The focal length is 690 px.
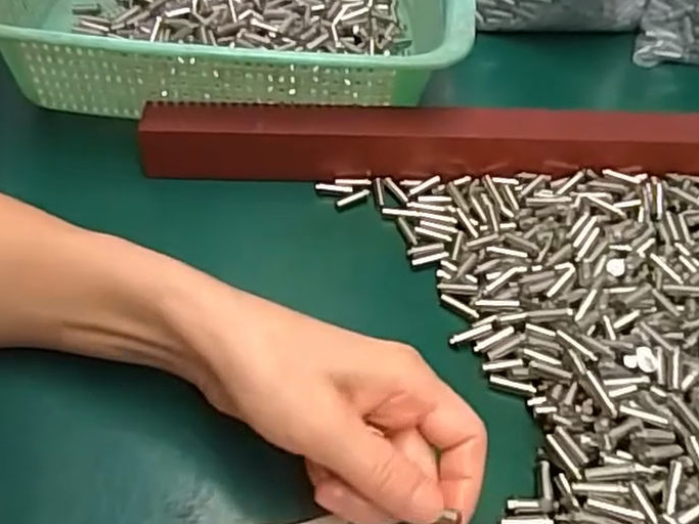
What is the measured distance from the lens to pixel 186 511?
0.291m

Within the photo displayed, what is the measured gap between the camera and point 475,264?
1.212ft

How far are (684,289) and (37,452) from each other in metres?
0.309

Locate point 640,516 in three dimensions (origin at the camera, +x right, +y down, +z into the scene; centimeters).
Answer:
(11.0, 9.5, 28.1)

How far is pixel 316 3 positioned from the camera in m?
0.459

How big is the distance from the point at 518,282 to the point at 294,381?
0.508ft

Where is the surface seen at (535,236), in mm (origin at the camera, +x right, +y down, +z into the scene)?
(100, -15, 376)

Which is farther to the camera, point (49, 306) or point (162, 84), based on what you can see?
point (162, 84)

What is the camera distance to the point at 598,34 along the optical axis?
0.520 metres

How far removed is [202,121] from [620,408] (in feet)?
0.828

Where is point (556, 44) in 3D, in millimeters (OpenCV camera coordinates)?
(158, -167, 521)

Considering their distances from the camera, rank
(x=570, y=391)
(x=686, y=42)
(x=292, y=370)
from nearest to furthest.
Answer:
(x=292, y=370) < (x=570, y=391) < (x=686, y=42)

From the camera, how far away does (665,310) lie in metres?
0.348

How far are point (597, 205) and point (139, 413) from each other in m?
0.266

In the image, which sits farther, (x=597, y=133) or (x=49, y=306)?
(x=597, y=133)

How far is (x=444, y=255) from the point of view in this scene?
14.81 inches

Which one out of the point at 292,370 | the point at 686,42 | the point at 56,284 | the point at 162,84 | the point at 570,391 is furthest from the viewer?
the point at 686,42

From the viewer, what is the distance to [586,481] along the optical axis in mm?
291

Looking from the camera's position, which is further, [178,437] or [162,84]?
[162,84]

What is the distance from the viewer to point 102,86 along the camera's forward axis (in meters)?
0.381

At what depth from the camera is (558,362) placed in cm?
33.2

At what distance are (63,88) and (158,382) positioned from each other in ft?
0.593
